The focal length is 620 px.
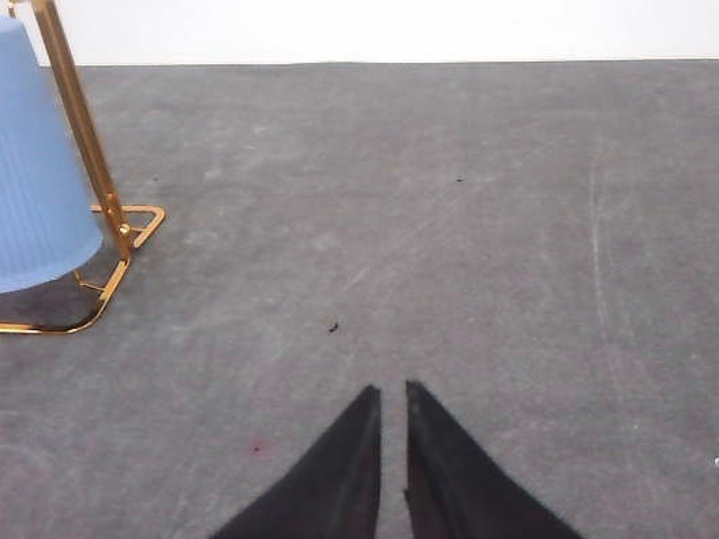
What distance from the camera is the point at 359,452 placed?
9.5 cm

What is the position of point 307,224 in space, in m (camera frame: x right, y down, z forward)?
(-0.034, -0.029, 0.403)

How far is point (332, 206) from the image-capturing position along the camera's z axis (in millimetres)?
423

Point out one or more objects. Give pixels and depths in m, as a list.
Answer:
- rack (85,146): 0.329 m

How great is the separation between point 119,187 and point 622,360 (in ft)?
1.180

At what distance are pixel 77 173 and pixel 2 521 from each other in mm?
159

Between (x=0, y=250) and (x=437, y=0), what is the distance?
1.697ft

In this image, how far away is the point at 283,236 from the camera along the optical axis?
0.393 metres

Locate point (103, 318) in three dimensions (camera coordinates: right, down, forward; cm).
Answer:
(-13.4, 2.6, 33.4)

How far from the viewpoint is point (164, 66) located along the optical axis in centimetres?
70.5

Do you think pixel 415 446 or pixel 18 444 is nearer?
pixel 415 446

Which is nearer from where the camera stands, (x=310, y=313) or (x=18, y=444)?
(x=18, y=444)

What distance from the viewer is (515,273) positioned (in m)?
0.347

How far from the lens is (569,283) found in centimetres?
33.9

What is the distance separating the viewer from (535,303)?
325 millimetres

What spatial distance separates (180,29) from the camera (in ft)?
2.271

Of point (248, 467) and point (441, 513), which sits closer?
point (441, 513)

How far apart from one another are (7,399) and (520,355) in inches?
9.29
